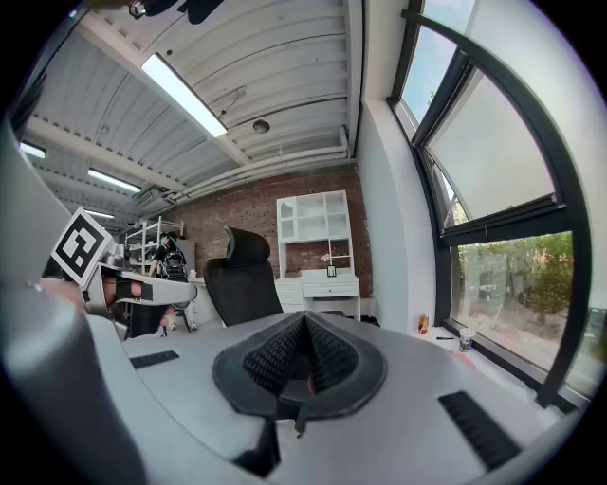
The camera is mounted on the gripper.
Where along the depth axis is pixel (192, 138), counting from the camera?
approximately 164 cm
Where along the depth axis is pixel (238, 295), counting from the camera?
approximately 51 cm
Where along the depth axis is pixel (248, 195), counting from the camera?
approximately 260 cm
